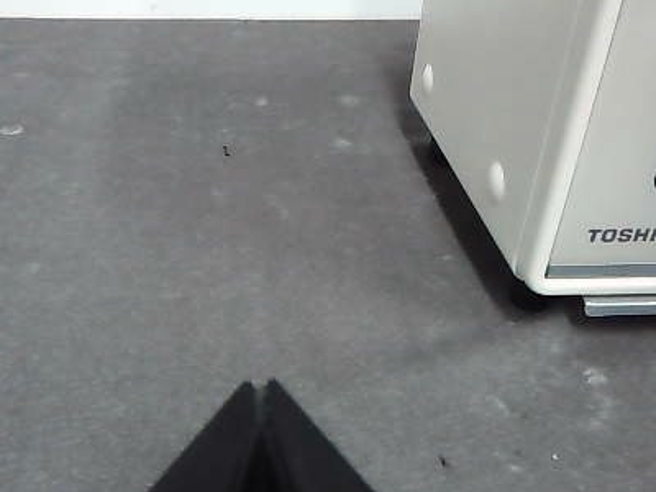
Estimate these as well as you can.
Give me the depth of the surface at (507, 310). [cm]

35.2 centimeters.

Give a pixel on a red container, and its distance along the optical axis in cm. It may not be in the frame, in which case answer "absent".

absent

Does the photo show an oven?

Yes.

